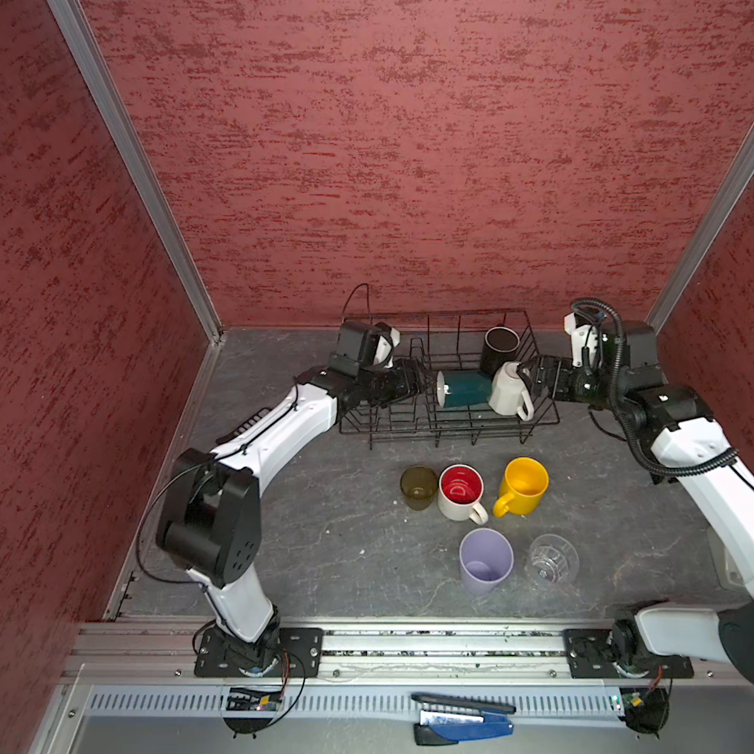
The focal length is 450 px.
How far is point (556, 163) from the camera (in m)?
0.91
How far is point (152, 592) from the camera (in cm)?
81.1
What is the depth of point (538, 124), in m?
0.86
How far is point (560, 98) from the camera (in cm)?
82.0
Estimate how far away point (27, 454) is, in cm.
66.2
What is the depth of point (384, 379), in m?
0.77
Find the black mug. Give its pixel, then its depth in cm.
(497, 340), 105.3 cm
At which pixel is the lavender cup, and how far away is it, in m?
(487, 557), 0.775 m
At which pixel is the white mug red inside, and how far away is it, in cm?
(460, 488), 93.5 cm
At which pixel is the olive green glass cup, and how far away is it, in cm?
(417, 483), 87.8 cm
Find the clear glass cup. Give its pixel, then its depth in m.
(552, 560), 0.849 m
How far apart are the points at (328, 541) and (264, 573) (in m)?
0.13
